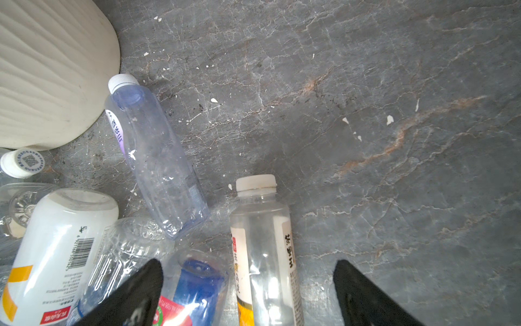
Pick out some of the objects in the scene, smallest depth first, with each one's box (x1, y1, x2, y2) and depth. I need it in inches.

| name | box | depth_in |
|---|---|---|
| clear plastic bottle | [230, 175, 304, 326] | 5.9 |
| blue labeled plastic bottle | [173, 259, 225, 326] | 6.3 |
| white plastic bottle | [0, 189, 119, 326] | 6.4 |
| clear plastic bottle | [66, 217, 175, 326] | 6.6 |
| clear plastic bottle | [105, 74, 209, 239] | 7.0 |

